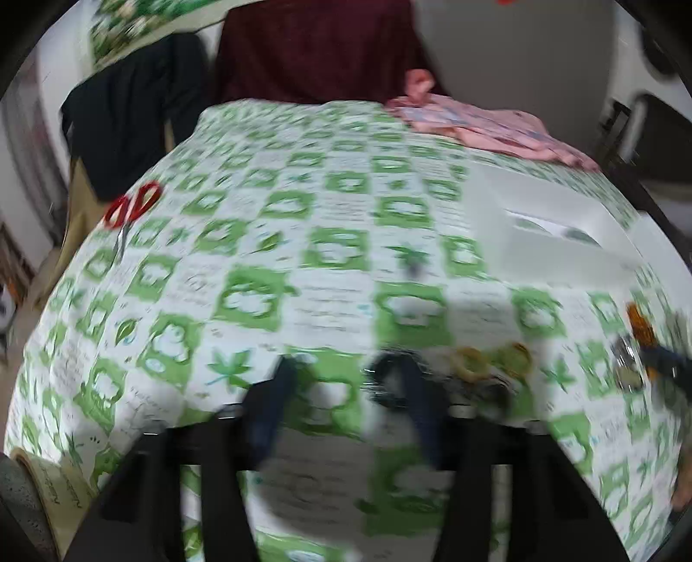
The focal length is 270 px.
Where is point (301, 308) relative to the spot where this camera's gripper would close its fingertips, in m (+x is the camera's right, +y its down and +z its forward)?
(-0.026, -0.027, 0.019)

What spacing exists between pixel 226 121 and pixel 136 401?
0.54 meters

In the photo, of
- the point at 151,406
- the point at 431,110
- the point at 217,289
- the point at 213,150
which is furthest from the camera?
the point at 431,110

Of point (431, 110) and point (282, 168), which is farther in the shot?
point (431, 110)

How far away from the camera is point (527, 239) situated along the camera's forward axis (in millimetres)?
137

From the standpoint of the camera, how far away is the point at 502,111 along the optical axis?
54.7cm

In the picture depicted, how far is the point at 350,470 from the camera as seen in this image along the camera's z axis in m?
0.10

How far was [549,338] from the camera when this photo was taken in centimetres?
13.7

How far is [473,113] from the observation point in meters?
0.50

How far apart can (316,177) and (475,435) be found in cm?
24.7

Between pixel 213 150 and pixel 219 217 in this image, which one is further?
pixel 213 150

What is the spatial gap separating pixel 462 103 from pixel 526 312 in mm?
697

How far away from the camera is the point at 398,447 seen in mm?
104

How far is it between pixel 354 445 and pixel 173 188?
320 millimetres

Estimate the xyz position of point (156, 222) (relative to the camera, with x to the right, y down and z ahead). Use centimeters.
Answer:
(-18.9, -7.1, 20.8)

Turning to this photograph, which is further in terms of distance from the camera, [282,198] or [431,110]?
[431,110]

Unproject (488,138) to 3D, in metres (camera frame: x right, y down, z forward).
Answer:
(0.219, -0.242, 0.319)

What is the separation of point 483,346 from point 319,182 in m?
0.20

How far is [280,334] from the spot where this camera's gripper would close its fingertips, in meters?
0.04

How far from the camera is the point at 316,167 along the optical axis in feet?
0.85

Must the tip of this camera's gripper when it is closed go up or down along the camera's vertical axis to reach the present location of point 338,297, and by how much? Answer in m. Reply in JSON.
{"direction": "up", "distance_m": 0.033}

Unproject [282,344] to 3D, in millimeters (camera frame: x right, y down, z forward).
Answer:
(-34, 26, 135)

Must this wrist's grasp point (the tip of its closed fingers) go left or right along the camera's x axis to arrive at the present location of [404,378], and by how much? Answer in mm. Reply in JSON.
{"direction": "right", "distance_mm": 23}

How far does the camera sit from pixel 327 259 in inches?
6.81

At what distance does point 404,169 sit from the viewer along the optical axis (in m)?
0.26

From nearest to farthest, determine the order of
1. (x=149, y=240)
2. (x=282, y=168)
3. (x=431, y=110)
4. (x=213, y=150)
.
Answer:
(x=149, y=240) < (x=282, y=168) < (x=213, y=150) < (x=431, y=110)

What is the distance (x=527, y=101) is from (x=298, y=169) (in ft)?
2.69
